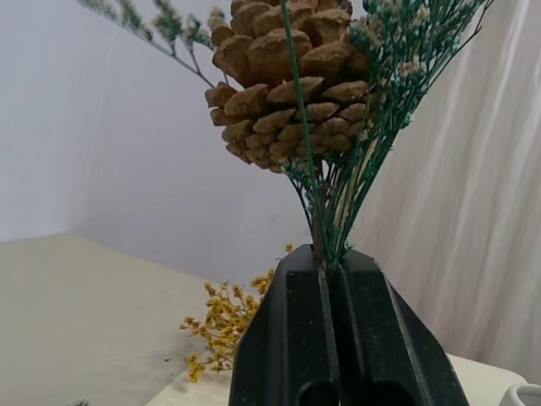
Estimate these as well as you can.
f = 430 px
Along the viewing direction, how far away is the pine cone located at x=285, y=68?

9.1 centimeters

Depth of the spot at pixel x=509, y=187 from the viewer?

98.7 centimeters

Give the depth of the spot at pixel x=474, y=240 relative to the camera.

99.3 centimeters

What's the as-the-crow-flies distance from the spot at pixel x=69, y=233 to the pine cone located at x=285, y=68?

80.0 centimeters

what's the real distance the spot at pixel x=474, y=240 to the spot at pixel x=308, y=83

102.6 centimeters

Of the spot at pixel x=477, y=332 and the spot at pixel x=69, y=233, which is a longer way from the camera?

The spot at pixel x=477, y=332

